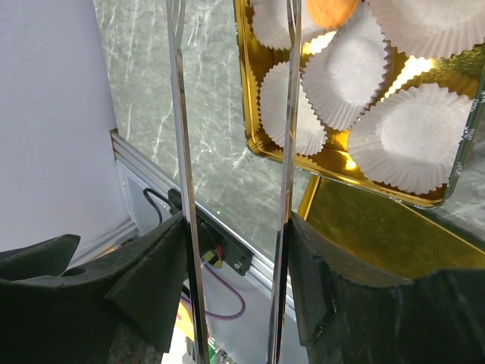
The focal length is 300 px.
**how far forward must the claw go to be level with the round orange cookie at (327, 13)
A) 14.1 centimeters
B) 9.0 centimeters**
A

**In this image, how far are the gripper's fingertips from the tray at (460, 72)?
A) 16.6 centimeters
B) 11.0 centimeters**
A

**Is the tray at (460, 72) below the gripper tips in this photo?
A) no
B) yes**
A

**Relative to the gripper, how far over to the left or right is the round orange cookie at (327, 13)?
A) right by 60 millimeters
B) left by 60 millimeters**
A

